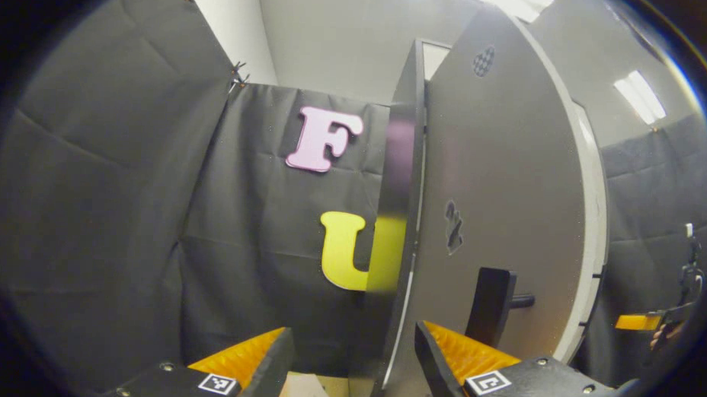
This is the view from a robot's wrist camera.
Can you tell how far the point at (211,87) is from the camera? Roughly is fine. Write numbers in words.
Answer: Eighty-six centimetres
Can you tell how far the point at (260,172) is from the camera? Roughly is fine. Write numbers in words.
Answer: Ninety-five centimetres
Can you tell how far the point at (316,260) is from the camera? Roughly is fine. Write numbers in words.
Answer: Ninety centimetres
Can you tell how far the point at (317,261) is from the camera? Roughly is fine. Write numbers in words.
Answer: Ninety centimetres
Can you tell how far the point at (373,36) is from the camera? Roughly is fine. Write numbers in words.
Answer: One hundred sixty-three centimetres
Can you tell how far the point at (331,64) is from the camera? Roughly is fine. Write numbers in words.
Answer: Two hundred six centimetres
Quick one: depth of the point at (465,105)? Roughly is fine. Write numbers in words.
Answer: Twenty-seven centimetres
